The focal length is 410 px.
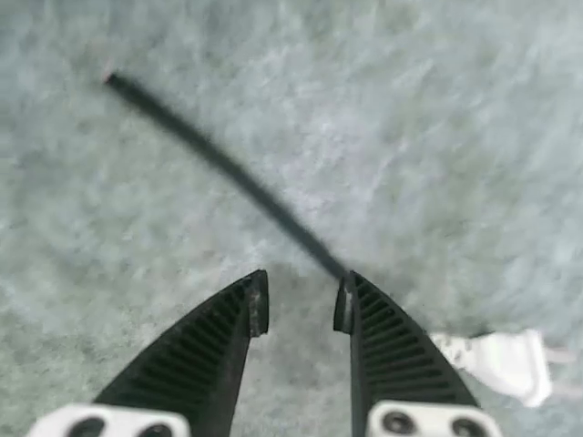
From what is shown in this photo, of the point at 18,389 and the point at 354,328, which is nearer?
the point at 354,328

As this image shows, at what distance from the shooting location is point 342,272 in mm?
134

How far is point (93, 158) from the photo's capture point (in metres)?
0.111

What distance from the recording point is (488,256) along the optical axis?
13.8 centimetres

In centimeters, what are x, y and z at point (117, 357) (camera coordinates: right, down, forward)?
(-6.1, 4.6, 13.8)

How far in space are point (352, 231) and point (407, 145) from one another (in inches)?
1.22

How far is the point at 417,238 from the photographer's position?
13.2 cm

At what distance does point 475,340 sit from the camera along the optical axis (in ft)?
0.494

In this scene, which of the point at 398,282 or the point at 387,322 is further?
the point at 398,282

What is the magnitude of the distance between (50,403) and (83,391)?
1.3 centimetres

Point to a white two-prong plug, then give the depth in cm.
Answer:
(497, 364), 15.1 cm

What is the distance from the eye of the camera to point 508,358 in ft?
0.498

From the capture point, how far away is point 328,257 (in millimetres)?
131

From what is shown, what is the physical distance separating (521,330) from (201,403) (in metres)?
0.125

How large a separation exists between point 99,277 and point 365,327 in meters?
0.081

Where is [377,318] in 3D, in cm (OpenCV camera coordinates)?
(2.0, 2.6, 10.7)

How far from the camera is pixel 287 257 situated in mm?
130

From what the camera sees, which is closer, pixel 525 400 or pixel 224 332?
pixel 224 332
